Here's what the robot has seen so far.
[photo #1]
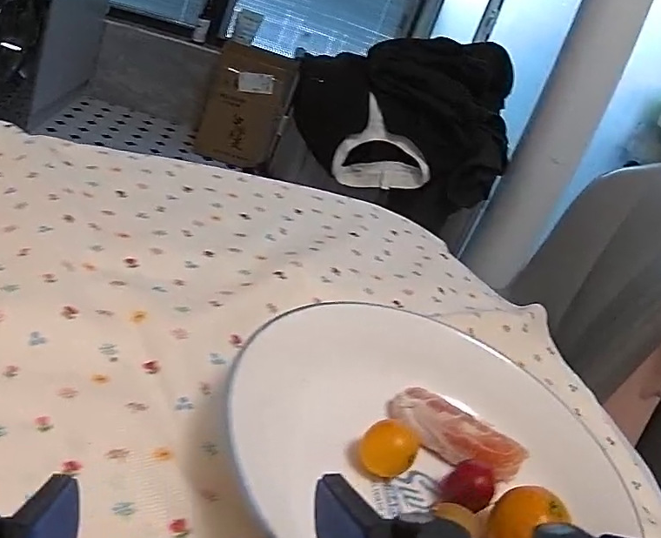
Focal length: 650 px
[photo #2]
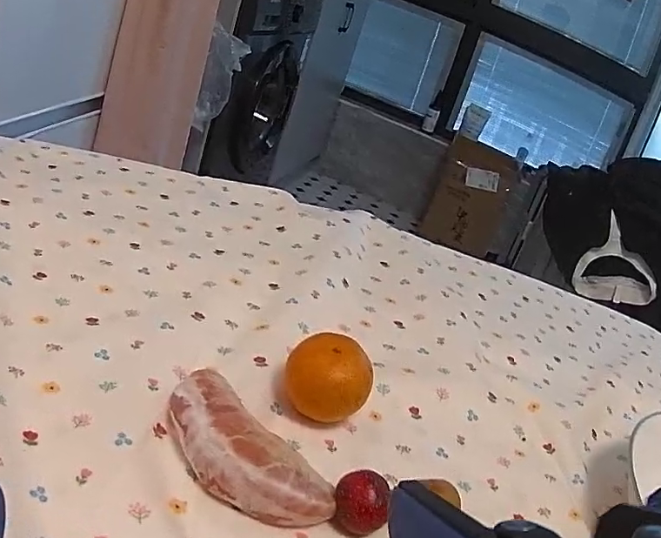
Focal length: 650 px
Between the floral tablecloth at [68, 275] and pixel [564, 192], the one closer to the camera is the floral tablecloth at [68, 275].
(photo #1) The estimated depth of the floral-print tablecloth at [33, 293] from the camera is 281 mm.
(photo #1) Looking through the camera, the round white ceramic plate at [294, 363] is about 282 mm away.
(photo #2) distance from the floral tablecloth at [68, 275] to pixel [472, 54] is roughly 2690 mm
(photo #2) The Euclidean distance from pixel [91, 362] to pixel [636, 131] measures 2761 mm.
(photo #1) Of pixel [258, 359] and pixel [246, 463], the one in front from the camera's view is pixel [246, 463].
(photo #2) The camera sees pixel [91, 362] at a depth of 281 mm.
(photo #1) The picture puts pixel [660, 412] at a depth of 1282 mm.
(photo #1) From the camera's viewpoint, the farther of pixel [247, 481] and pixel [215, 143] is pixel [215, 143].
